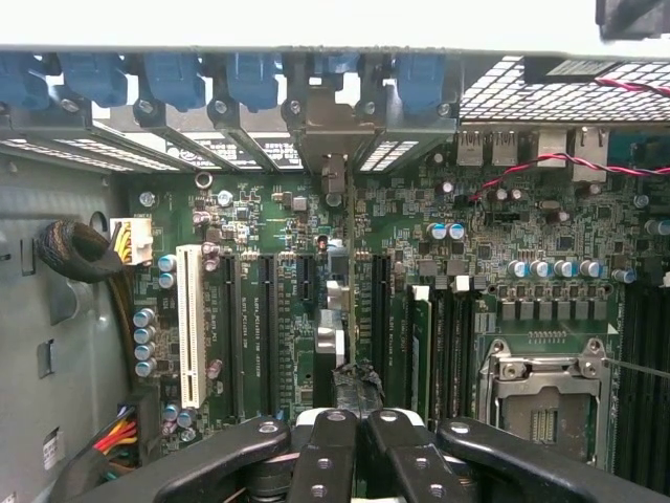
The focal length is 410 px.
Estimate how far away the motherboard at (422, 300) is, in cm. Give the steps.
Real span ≈ 27.3 cm
Endpoints: (135, 290), (624, 308)
Apparent span = √((624 − 135)² + (308 − 290)²) = 489 px
Depth = focal length × real span ÷ apparent span = 410 × 27.3 ÷ 489 = 22.9 cm
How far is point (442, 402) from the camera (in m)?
0.231
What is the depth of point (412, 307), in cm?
22.2
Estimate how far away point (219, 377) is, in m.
0.229
